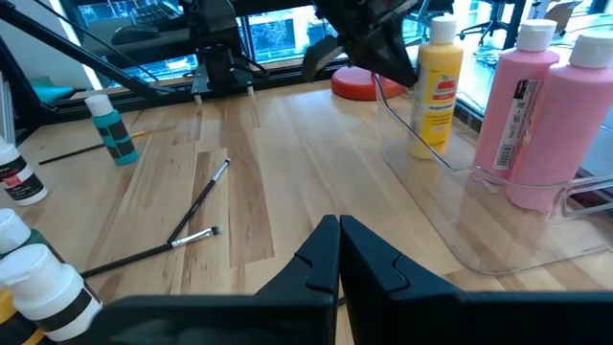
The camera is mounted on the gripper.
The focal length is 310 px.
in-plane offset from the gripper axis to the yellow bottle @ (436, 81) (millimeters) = 126 to the right, 30 up
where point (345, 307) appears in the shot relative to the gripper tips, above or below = below
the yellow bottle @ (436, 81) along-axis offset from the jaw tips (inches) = 10.3
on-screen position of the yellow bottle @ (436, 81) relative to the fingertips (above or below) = above
